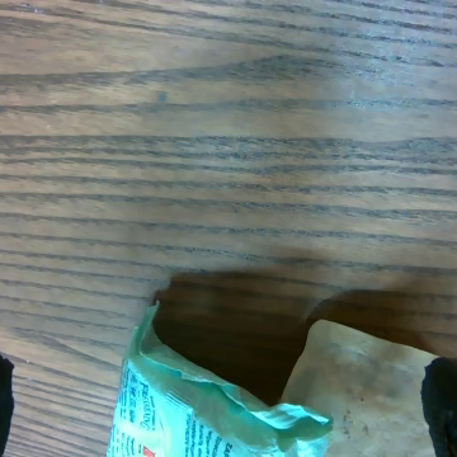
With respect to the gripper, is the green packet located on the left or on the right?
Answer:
Left
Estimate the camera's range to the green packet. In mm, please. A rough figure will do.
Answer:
About 123 mm
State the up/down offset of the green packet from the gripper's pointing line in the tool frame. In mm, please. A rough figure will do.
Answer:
Down 31 mm
